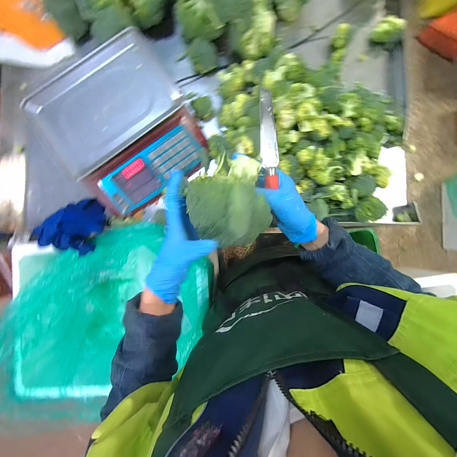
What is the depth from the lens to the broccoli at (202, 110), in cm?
58.2
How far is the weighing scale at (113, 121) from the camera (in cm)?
53.5
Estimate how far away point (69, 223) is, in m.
0.499
